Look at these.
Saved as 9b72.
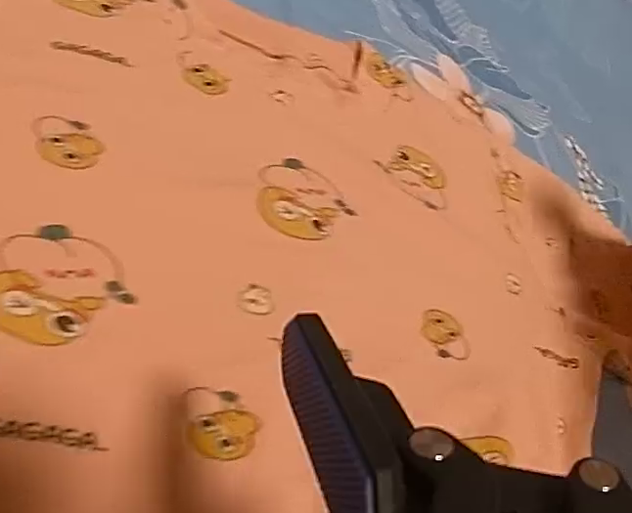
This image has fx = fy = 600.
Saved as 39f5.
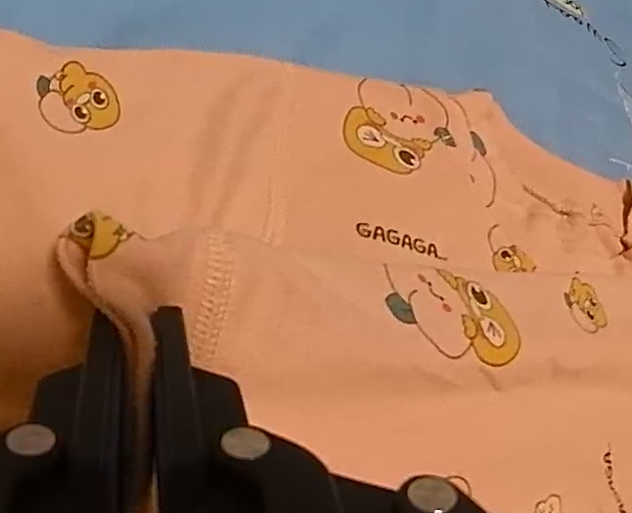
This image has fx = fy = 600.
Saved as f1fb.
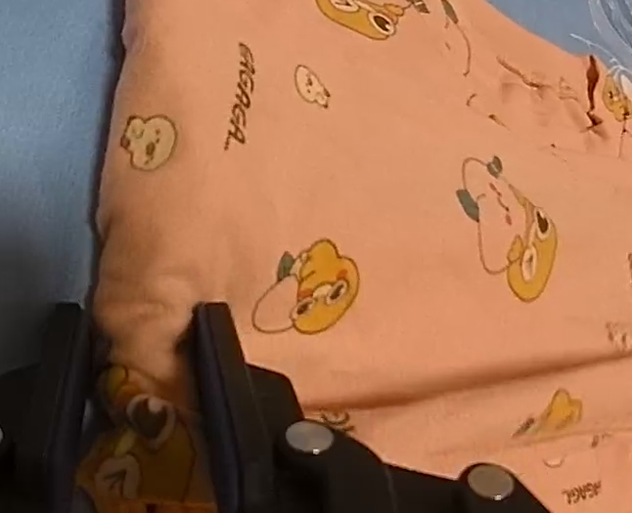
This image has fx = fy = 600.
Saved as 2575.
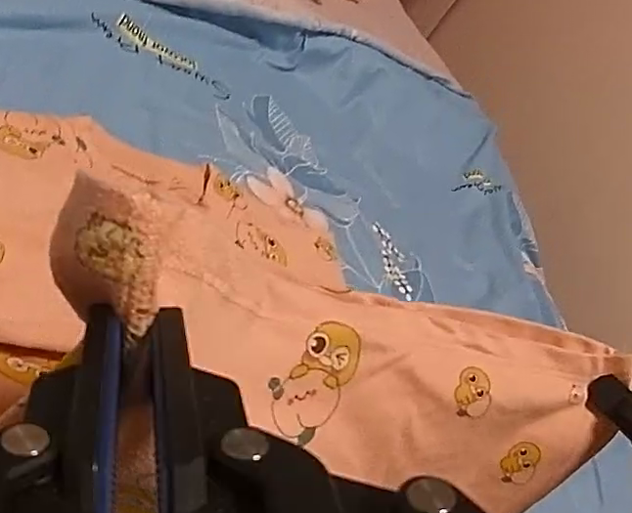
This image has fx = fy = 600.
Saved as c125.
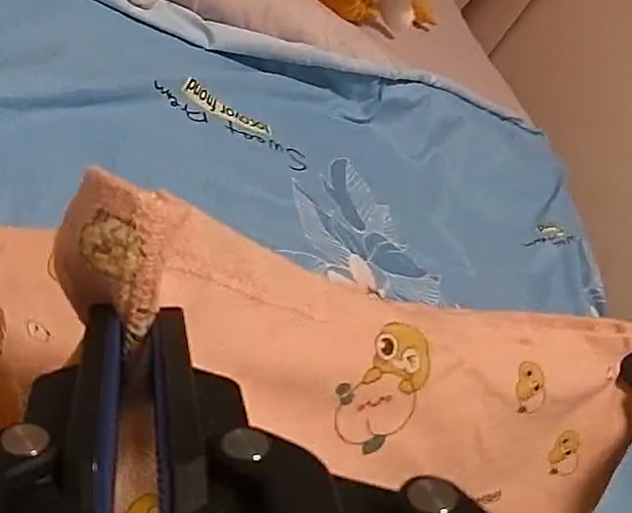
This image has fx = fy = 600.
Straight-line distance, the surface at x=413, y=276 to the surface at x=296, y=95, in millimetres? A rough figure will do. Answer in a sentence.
The straight-line distance between the surface at x=413, y=276 and the surface at x=296, y=95 is 224 mm.

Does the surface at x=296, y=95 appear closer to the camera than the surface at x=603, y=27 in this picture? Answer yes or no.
Yes

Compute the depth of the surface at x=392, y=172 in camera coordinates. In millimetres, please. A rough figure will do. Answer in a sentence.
The picture puts the surface at x=392, y=172 at a depth of 681 mm.

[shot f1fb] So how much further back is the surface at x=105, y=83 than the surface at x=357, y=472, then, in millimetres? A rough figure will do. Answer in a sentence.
Relative to the surface at x=357, y=472, the surface at x=105, y=83 is further back by 53 mm.

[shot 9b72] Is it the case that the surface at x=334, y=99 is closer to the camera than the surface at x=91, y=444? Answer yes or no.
No

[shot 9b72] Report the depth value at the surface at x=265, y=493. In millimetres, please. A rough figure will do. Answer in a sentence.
The depth of the surface at x=265, y=493 is 176 mm.

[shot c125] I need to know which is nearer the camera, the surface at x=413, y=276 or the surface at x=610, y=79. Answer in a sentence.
For the surface at x=413, y=276 versus the surface at x=610, y=79, closer to the camera is the surface at x=413, y=276.

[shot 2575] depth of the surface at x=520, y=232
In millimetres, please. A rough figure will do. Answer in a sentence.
The distance between the lens and the surface at x=520, y=232 is 984 mm.

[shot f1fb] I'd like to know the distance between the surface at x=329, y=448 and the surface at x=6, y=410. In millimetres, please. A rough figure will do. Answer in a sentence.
Measured in 3D, the distance from the surface at x=329, y=448 to the surface at x=6, y=410 is 49 mm.

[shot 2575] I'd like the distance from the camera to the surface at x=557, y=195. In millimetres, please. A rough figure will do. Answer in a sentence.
The surface at x=557, y=195 appears at a camera distance of 1454 mm.

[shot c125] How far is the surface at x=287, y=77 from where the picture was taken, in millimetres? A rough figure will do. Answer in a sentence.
Relative to the camera, the surface at x=287, y=77 sits at a depth of 608 mm.

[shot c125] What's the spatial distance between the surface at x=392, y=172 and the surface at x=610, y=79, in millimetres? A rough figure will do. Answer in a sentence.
The real-world distance between the surface at x=392, y=172 and the surface at x=610, y=79 is approximately 1109 mm.

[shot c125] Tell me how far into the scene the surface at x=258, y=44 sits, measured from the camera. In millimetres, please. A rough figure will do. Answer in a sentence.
Measured from the camera, the surface at x=258, y=44 is 583 mm away.

